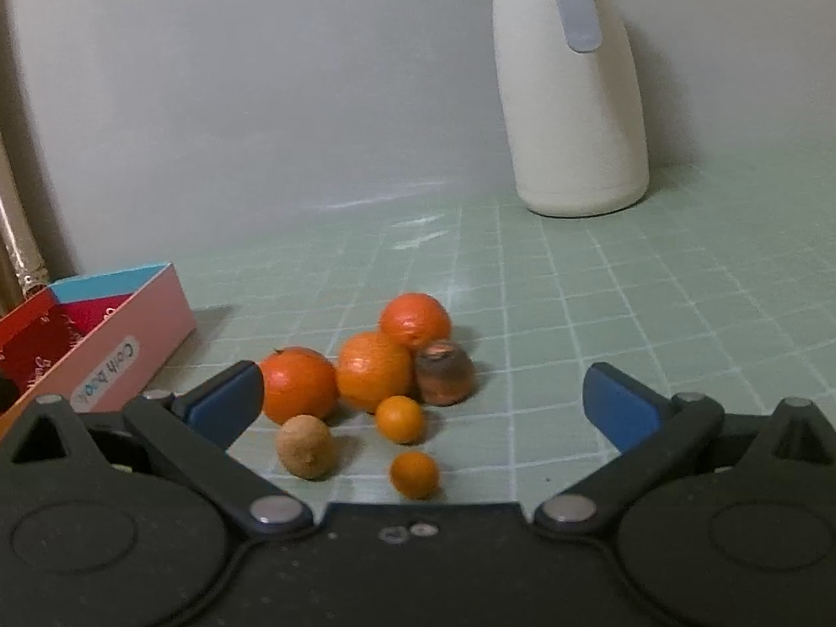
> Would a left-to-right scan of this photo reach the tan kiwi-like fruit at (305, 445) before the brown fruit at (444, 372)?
yes
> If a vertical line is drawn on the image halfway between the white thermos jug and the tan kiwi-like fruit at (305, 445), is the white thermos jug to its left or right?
right
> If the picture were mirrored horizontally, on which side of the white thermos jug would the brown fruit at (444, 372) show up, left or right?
right
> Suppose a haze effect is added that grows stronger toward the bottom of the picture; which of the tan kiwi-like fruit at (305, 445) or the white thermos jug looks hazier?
the tan kiwi-like fruit
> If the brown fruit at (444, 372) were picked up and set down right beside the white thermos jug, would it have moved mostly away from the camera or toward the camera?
away from the camera
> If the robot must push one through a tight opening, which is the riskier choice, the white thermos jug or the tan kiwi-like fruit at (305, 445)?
the white thermos jug
